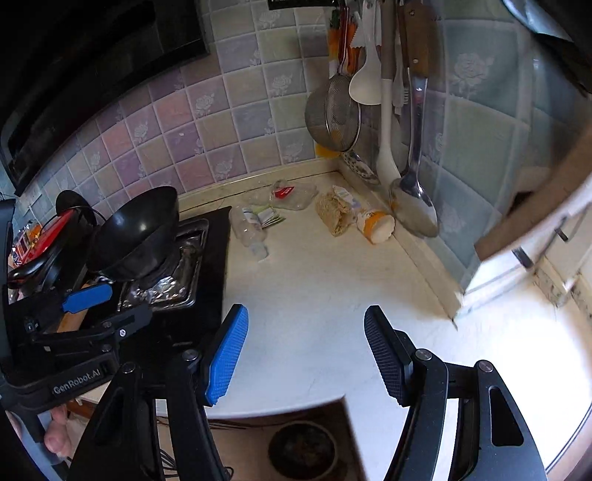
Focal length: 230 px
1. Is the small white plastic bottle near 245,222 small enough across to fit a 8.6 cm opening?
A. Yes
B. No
A
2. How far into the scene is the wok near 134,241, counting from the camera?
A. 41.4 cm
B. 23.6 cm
A
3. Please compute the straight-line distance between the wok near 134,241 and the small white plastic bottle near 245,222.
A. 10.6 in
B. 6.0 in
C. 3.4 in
A
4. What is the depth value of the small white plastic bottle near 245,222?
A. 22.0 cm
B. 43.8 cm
B
